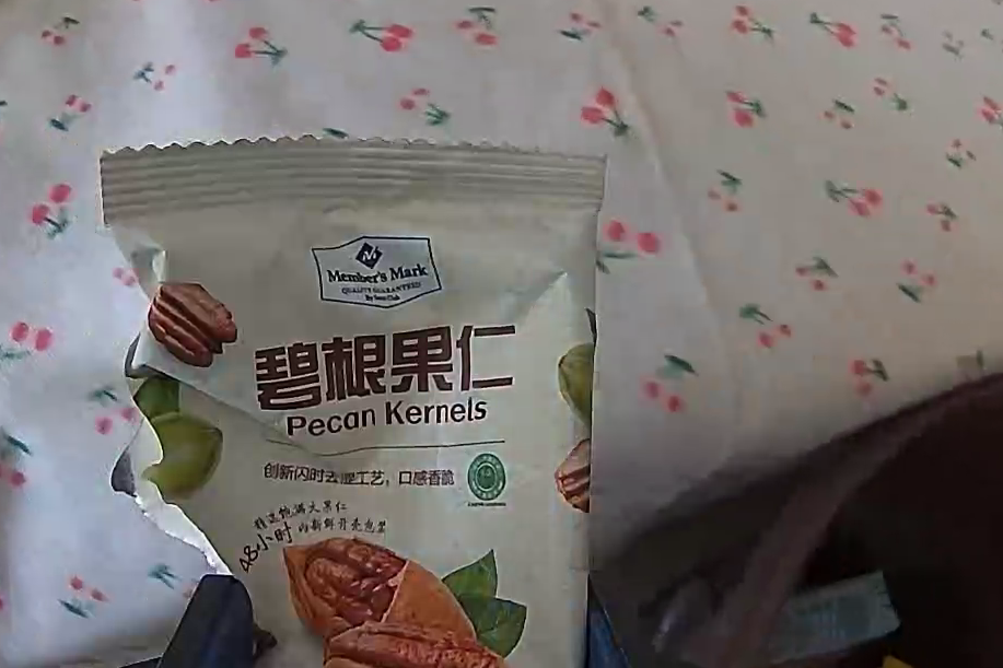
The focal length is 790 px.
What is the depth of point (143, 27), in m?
0.219
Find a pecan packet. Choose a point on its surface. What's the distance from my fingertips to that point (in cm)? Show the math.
Where the fingertips would meet: at (418, 586), depth ≈ 12.9 cm
Pecan packet: at (358, 361), depth ≈ 10.5 cm
Forward = object depth - fingertip depth = 10.5 - 12.9 = -2.4 cm
Right of the fingertips ≈ -0.8 cm
Down from the fingertips ≈ -3.8 cm
Distance = √(forward² + right² + down²) = √((-2.4)² + (-0.8)² + (-3.8)²) = 4.6 cm
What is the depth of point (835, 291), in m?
0.184
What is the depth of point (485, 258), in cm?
10.7
